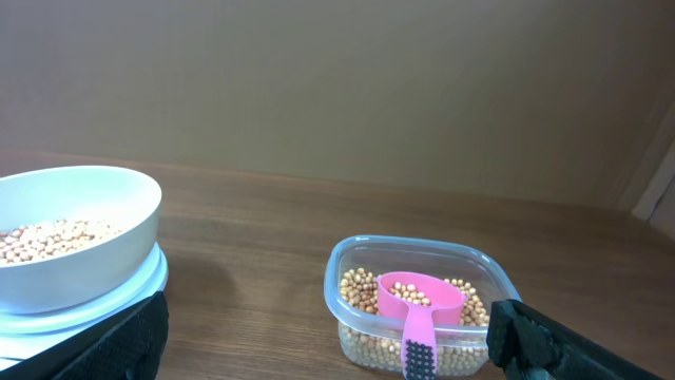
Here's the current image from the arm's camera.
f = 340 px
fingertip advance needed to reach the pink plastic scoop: 11.7 centimeters
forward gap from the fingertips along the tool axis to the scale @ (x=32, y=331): 11.6 centimeters
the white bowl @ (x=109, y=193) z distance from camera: 36.1 centimeters
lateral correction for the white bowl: left
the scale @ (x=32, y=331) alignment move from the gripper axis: left 23.1 centimeters / down 13.5 centimeters
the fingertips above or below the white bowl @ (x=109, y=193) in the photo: below
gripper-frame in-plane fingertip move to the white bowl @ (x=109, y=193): left 24.1 centimeters / down 8.3 centimeters
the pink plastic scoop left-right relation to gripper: right
